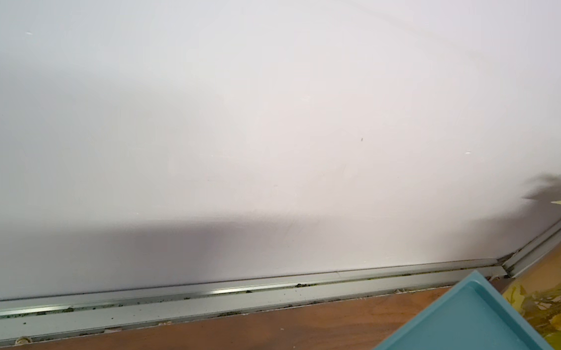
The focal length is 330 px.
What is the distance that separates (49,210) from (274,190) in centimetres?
17.6

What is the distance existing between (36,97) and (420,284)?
0.505 meters

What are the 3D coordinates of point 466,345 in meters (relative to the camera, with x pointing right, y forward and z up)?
(0.084, 0.141, -0.072)

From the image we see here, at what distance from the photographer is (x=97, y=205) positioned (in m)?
0.254

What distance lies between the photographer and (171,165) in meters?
0.254

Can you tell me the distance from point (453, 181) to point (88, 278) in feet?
1.311

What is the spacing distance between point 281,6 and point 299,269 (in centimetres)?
28.9

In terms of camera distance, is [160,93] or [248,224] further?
[248,224]

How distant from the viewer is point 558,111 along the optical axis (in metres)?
0.365

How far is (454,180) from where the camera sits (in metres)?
0.390

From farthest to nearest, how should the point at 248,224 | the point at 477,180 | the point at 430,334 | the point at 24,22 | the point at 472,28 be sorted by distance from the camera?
1. the point at 477,180
2. the point at 248,224
3. the point at 472,28
4. the point at 24,22
5. the point at 430,334

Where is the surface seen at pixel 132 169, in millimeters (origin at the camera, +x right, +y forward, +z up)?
(-107, 244, 2)

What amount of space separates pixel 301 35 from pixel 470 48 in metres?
0.142

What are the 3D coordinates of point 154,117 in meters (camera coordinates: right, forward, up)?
(-0.083, 0.226, 0.033)

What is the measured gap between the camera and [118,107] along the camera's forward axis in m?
0.215

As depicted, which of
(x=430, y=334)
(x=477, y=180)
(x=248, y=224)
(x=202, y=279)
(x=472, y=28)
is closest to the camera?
(x=430, y=334)

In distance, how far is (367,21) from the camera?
0.234m

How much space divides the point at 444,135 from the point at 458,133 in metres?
0.015

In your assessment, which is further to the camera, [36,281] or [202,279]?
[202,279]

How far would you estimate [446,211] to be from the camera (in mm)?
433

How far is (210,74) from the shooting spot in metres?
0.221

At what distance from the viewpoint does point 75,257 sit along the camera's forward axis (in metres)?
0.279

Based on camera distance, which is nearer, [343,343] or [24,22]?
[24,22]
